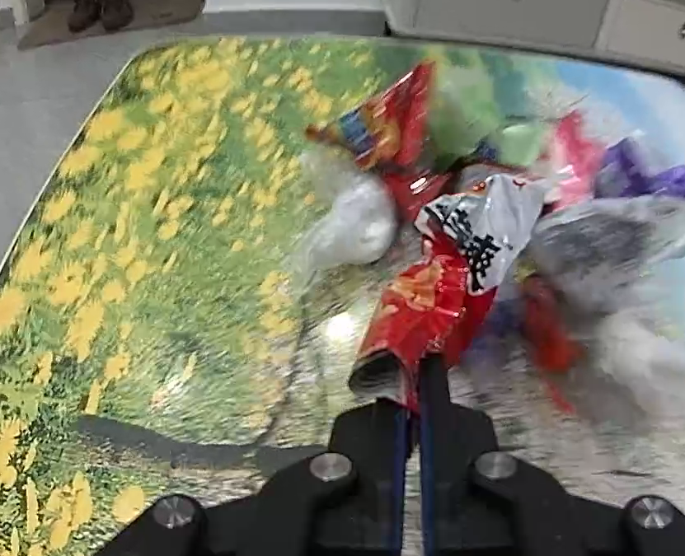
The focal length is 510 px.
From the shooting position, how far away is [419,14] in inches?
48.53

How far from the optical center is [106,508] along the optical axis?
0.558ft

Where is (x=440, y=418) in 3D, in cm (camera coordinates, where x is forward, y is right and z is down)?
(9.5, 1.8, 2.8)

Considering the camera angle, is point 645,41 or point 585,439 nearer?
point 585,439

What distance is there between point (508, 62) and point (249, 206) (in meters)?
0.302

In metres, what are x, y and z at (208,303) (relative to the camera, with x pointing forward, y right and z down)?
(0.239, -0.065, 0.013)

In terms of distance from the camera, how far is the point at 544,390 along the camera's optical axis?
0.687ft

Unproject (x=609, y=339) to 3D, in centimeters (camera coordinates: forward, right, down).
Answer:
(20.4, 11.9, 3.0)

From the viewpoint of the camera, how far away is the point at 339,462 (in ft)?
0.274

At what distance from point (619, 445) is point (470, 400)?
0.232 ft

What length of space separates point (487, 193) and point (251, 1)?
1626 millimetres

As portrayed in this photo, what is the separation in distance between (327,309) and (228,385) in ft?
0.196

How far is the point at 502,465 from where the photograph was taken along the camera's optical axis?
79 millimetres

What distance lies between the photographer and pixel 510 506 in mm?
72

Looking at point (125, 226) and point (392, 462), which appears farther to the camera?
point (125, 226)

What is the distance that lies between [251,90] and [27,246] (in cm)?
20.8

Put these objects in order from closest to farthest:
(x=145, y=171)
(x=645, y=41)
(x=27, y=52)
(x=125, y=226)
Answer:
1. (x=125, y=226)
2. (x=145, y=171)
3. (x=645, y=41)
4. (x=27, y=52)

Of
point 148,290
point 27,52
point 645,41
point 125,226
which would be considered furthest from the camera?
point 27,52

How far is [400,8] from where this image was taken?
1.250 m

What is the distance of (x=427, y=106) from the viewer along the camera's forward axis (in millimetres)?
243

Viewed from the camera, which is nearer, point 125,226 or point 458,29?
point 125,226

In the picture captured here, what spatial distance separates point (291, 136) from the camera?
33.1 centimetres

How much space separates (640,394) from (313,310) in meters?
0.161
